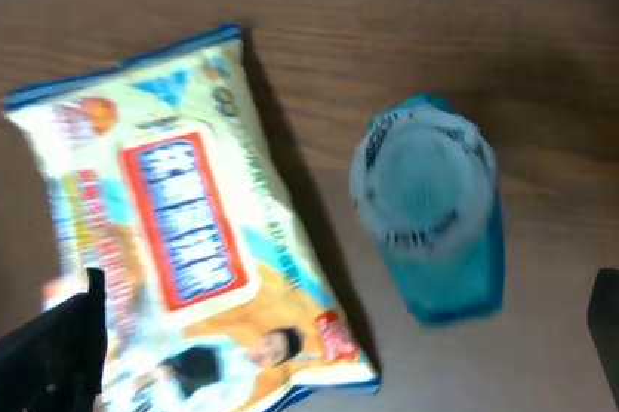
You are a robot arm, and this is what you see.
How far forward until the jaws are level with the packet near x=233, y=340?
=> 9.7cm
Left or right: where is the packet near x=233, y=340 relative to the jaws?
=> left
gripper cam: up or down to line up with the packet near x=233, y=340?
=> down
